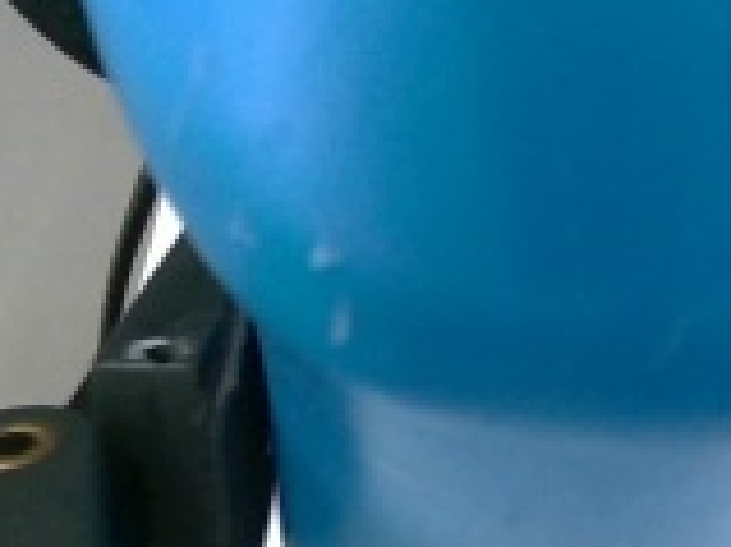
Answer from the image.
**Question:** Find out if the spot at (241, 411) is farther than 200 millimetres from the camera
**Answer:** no

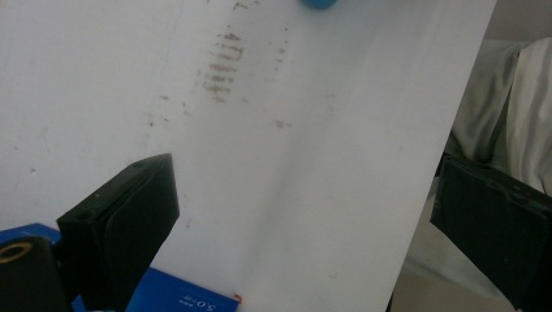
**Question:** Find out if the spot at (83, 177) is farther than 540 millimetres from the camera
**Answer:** no

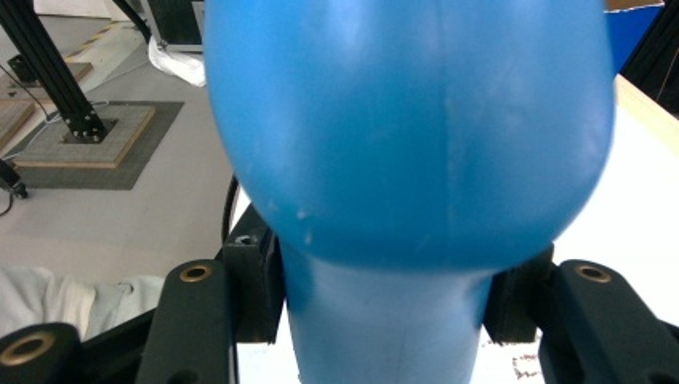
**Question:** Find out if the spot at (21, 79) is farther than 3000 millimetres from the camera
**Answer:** no

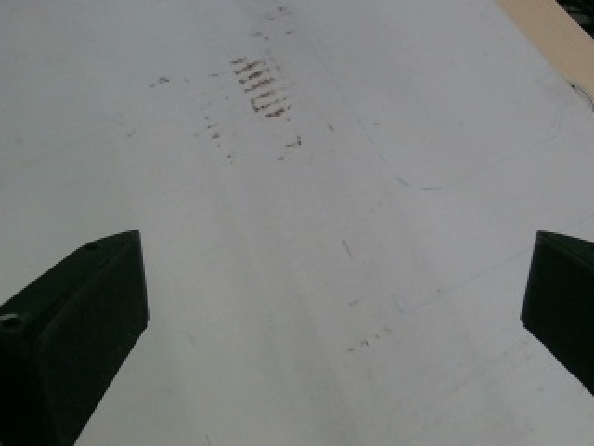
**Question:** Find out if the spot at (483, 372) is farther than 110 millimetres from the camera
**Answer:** yes

